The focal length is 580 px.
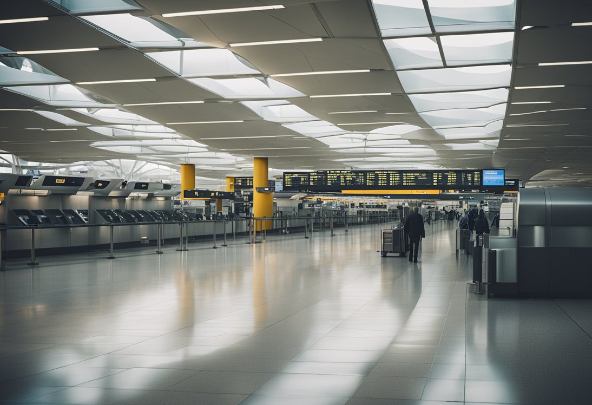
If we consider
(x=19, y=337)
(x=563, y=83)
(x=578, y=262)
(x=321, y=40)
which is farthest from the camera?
(x=563, y=83)

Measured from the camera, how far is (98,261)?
646 inches

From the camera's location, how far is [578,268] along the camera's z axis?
30.6 ft

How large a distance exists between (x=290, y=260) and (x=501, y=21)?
921cm

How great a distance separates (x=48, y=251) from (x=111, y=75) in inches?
279

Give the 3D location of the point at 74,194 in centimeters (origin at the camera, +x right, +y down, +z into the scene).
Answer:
(-847, -32, 2222)

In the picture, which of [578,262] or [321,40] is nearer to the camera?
[578,262]

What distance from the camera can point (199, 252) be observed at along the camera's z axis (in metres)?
20.6

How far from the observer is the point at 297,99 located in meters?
17.3

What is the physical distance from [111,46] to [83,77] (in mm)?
2885

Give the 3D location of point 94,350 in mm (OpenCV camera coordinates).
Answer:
(-1995, 1465, 5729)

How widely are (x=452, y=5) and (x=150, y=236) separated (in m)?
17.2

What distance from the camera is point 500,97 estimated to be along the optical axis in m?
17.9

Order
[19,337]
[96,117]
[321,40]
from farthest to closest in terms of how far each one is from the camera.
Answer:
[96,117] > [321,40] > [19,337]

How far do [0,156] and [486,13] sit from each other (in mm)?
62557

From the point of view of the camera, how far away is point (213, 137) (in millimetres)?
25717

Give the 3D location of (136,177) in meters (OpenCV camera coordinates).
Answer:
(-19.97, -3.14, 72.33)

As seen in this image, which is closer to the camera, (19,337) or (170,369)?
(170,369)

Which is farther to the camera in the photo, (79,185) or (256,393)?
(79,185)

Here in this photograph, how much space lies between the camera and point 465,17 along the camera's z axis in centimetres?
1039

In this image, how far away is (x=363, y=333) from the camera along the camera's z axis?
257 inches

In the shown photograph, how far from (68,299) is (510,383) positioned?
23.3ft

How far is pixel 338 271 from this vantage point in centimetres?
1393
